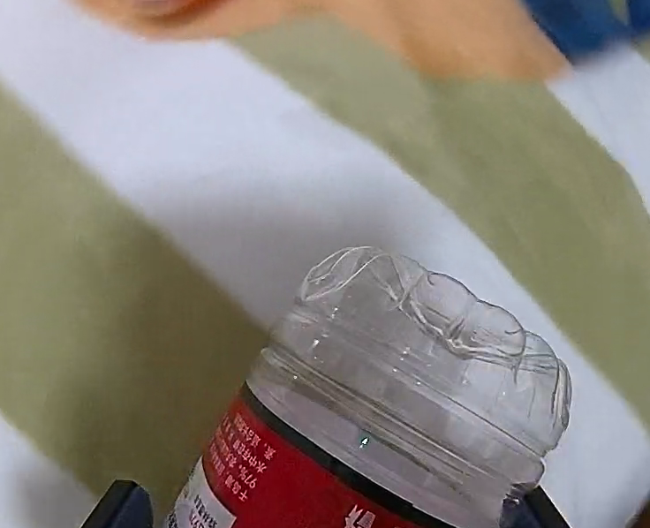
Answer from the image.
Please compare the surface at (436, 121) and the surface at (158, 332) and say which is nearer to the camera. Use a full sentence. The nearer to the camera, of the surface at (436, 121) and the surface at (158, 332), is the surface at (158, 332).
How far are the surface at (268, 248) and the surface at (158, 332) from each other (millimeters)? A rough figure will do. Use a full sentence. The direct distance between the surface at (268, 248) and the surface at (158, 332) works out to 41 mm.
what is distance of the surface at (217, 408) to the camera
Report lengths in millimeters. A rough figure will do. Tell me briefly. The depth of the surface at (217, 408) is 152 mm.
How far does the surface at (468, 250) lie from the point of view of this shot (millimeters)? A rough figure will do. Use a full sentence. As far as I can tell, the surface at (468, 250) is 177 mm from the camera.
the surface at (268, 248) or the surface at (602, 90) nearer to camera
Use a full sentence. Weighing the surface at (268, 248) against the surface at (602, 90) for camera distance, the nearer is the surface at (268, 248).
